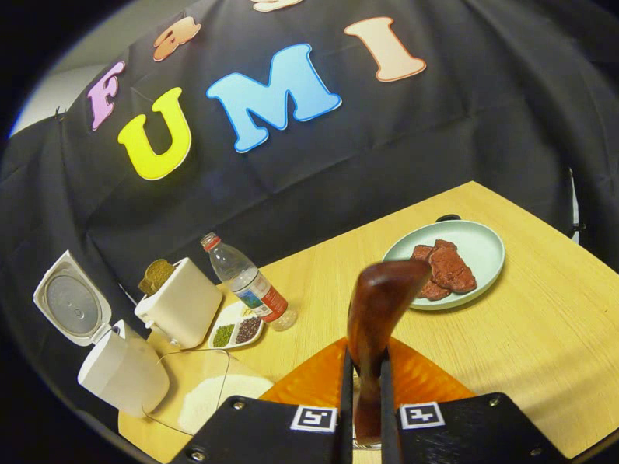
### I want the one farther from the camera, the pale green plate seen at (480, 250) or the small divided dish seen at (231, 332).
The small divided dish

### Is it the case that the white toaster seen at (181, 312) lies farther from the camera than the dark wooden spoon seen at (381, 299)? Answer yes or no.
Yes

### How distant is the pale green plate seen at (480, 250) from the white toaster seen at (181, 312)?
62.3cm

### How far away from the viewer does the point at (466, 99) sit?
50.8cm

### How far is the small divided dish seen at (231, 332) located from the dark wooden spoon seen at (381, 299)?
49.3cm

